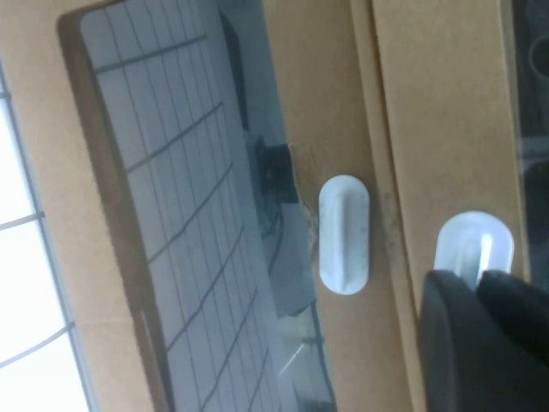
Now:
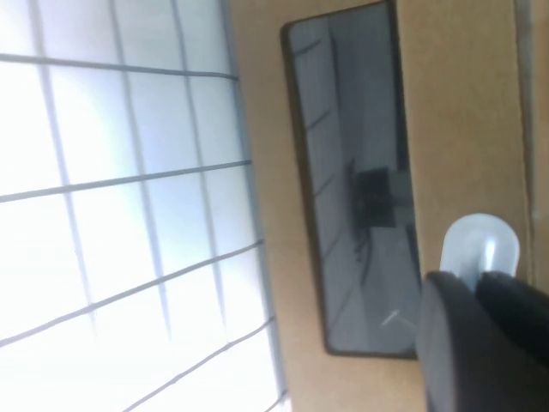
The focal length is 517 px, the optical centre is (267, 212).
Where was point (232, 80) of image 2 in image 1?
[8, 97]
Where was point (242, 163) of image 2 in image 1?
[35, 217]
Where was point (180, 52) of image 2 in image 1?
out of view
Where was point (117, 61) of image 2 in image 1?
out of view
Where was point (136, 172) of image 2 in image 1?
out of view
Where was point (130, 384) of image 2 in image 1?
out of view
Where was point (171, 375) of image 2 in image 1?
out of view
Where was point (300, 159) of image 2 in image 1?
[108, 209]
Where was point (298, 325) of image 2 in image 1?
out of view
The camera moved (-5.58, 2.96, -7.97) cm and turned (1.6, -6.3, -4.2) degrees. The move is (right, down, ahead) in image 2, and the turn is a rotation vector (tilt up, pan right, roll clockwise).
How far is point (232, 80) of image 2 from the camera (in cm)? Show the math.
In image 1: (8, 97)
Lens distortion: small
Without the rotation = (8, 97) rotated by (-1.6, 6.3, 4.2) degrees = (85, 101)
Disparity in x = 85 - 232 = -147 px
Pixels from centre = 85 - 267 = -182 px
Depth = (focal length · move right - pixels from centre · move ahead) / disparity = (517 · (-5.58) - (-182) · (-7.97)) / (-147) = (-2884.86 - 1450.54) / (-147) = -4335.4 / (-147) = 29.5 cm
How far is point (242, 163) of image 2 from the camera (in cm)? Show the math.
In image 1: (35, 217)
Lens distortion: small
Without the rotation = (35, 217) rotated by (-1.6, 6.3, 4.2) degrees = (100, 217)
Disparity in x = 100 - 242 = -142 px
Pixels from centre = 100 - 267 = -167 px
Depth = (focal length · move right - pixels from centre · move ahead) / disparity = (517 · (-5.58) - (-167) · (-7.97)) / (-142) = (-2884.86 - 1330.99) / (-142) = -4215.85 / (-142) = 29.7 cm
